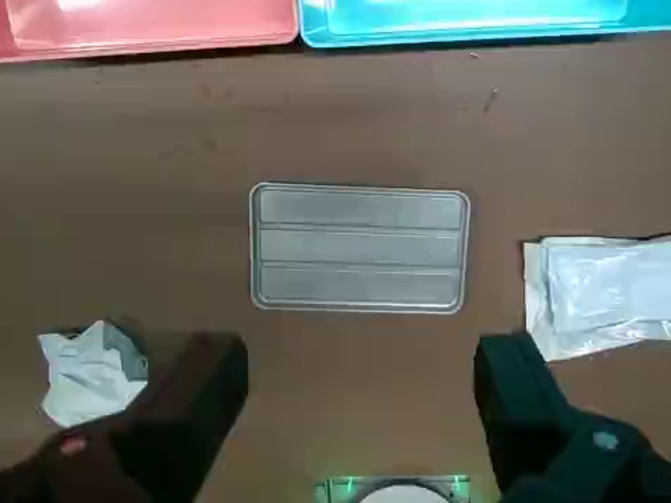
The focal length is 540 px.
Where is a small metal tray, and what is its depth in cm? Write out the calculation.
Location: (332, 247)
Edges: (251, 245), (465, 252)
Apparent size = sqrt((465 - 251)^2 + (252 - 245)^2) = 214 px
Actual size: about 23.7 cm
Depth = focal length * actual size / apparent size = 540 * 23.7 / 214 = 59.8 cm
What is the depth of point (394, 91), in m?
0.557
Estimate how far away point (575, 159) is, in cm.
57.2
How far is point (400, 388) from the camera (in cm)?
63.8
